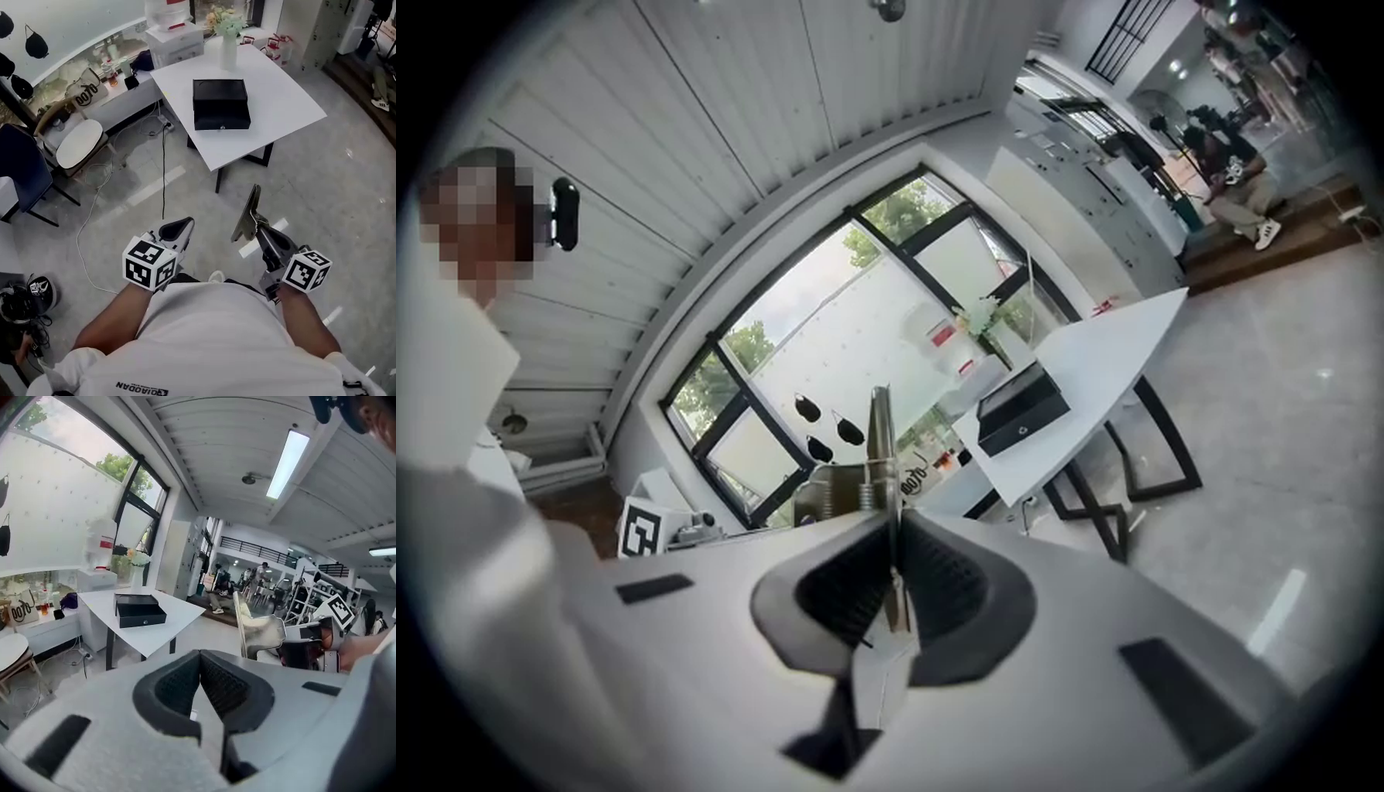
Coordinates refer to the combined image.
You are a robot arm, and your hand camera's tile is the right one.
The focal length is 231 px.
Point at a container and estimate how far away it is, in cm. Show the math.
Pixel: (1019, 409)
Endpoints: (977, 436), (1056, 383)
Apparent size = √((1056 − 977)² + (436 − 383)²) = 95 px
Real size ≈ 23.9 cm
Depth = focal length × real size ÷ apparent size = 231 × 23.9 ÷ 95 = 58.1 cm
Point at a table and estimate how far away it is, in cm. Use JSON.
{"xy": [1113, 368], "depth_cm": 42.7}
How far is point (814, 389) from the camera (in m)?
1.866
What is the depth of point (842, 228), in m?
1.870
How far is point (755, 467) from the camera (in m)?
1.918
